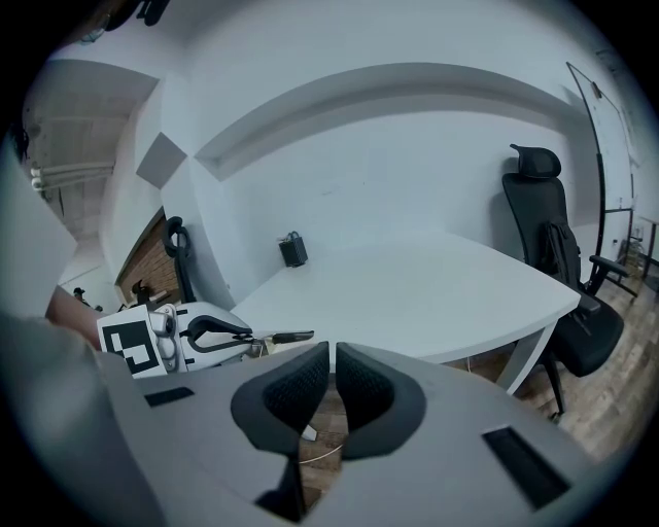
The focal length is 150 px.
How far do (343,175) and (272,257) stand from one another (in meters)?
0.59

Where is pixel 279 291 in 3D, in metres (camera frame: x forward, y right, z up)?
(0.497, -0.171, -0.092)

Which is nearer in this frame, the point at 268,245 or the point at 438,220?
the point at 438,220

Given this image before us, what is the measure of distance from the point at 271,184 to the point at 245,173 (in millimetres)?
188

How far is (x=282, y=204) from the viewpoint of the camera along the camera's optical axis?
761 millimetres

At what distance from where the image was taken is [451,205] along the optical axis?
2.032 ft

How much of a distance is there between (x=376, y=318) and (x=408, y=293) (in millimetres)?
99

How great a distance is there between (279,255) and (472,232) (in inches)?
41.70

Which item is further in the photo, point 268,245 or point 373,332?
point 268,245

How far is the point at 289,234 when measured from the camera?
0.77 m

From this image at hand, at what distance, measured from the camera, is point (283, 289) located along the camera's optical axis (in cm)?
50.9

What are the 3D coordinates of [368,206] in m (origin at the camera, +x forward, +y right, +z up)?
(0.697, 0.175, 0.274)

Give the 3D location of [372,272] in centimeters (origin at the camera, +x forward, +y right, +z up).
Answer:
(46.4, 12.6, -2.4)

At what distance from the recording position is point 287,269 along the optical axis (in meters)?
0.75

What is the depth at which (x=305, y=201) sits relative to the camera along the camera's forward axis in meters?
0.74

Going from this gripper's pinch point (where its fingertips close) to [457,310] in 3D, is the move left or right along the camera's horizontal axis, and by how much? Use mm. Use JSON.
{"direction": "right", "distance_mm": 223}

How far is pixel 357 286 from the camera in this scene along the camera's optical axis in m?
0.40

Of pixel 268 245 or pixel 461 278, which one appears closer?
pixel 461 278

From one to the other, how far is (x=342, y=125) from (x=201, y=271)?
110.9 centimetres

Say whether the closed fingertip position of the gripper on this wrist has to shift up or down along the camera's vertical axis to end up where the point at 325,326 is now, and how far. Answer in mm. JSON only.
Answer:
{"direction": "down", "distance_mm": 64}

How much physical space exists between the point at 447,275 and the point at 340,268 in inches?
13.95

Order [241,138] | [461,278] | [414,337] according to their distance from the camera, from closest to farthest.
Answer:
[414,337], [461,278], [241,138]

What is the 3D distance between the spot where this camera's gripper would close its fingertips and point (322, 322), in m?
0.20

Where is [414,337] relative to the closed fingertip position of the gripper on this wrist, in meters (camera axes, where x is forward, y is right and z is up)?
(0.094, 0.130, -0.054)

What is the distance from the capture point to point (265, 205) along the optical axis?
777mm

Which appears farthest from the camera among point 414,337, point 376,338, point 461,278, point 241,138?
point 241,138

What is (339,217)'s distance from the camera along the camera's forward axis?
0.74 meters
